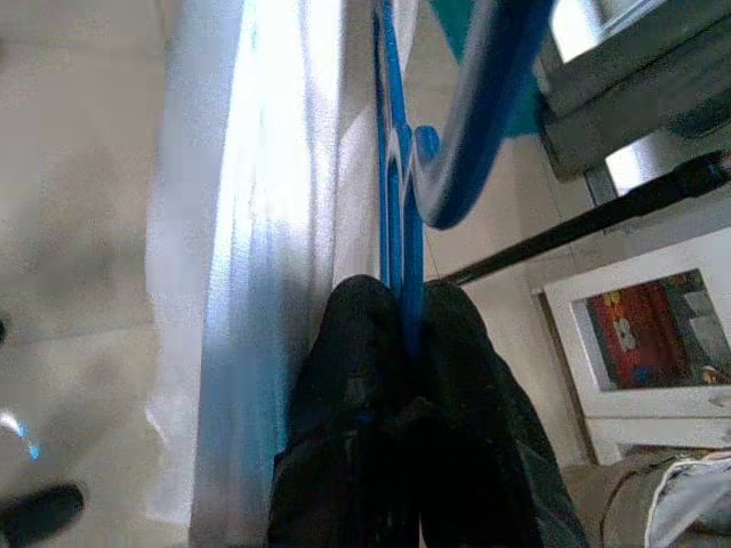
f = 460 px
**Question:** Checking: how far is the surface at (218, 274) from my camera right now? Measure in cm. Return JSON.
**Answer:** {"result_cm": 8.6}

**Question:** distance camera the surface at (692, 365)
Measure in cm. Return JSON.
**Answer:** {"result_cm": 103.2}

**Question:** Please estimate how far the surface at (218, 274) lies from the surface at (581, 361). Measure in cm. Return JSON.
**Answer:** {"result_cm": 127.7}

